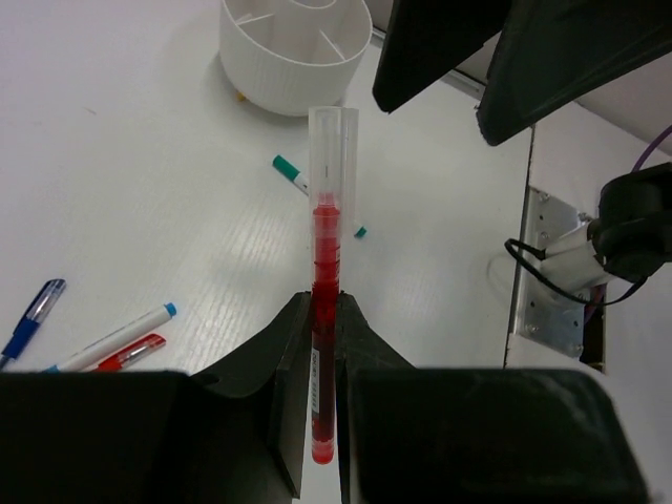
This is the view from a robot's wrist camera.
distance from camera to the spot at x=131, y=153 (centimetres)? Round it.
~39 cm.
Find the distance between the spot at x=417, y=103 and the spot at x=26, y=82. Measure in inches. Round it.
~17 in.
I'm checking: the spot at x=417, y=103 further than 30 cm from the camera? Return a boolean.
True
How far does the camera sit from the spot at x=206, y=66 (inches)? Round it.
~18 in.
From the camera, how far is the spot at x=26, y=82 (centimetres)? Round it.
~38 cm.
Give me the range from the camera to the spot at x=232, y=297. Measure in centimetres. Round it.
~37 cm.
